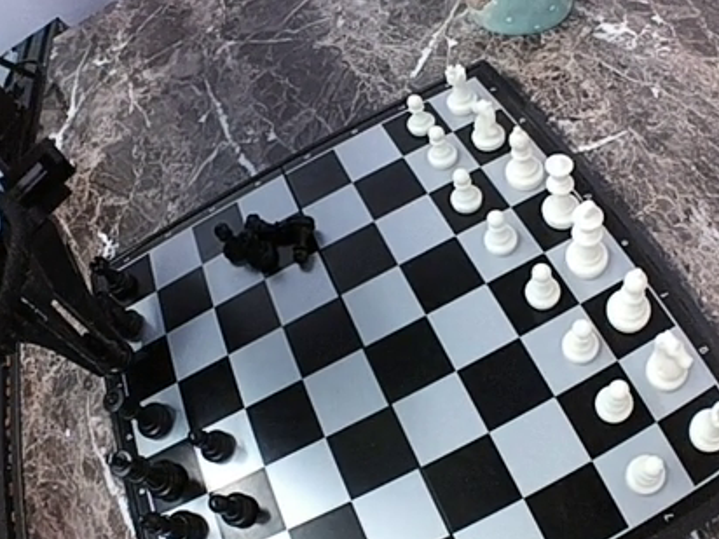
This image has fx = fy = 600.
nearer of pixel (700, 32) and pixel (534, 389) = pixel (534, 389)
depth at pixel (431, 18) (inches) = 16.3
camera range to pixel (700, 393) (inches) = 8.5
